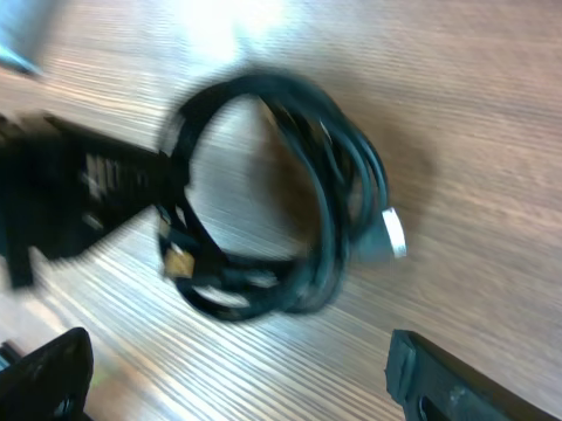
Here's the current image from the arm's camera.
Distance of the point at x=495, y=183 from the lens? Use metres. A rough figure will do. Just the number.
0.20

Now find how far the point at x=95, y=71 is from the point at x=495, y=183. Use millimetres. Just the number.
310

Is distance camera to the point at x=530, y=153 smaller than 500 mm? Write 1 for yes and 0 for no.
1

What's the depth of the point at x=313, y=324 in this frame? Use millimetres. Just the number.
258

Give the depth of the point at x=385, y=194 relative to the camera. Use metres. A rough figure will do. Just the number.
0.20

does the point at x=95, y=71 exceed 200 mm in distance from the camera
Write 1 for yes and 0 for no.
1

